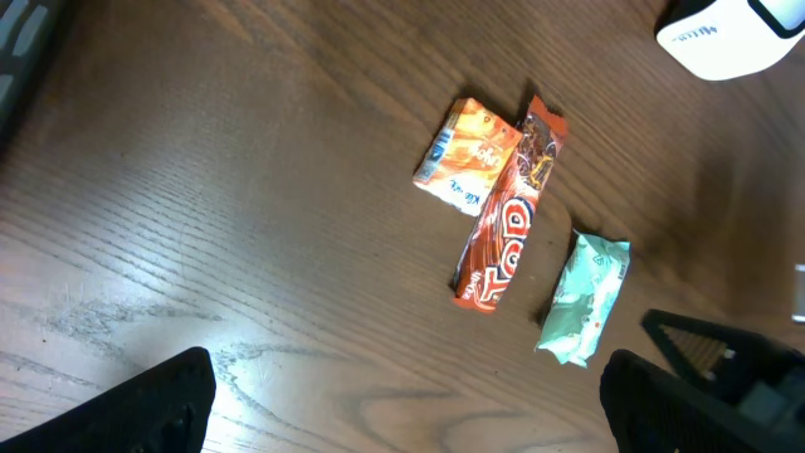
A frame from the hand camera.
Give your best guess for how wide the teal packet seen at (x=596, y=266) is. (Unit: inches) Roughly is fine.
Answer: 2
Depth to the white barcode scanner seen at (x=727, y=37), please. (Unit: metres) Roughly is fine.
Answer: 0.32
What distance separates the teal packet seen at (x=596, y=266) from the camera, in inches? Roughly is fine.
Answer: 15
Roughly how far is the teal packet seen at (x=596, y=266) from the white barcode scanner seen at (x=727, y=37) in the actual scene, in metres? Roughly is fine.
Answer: 0.21
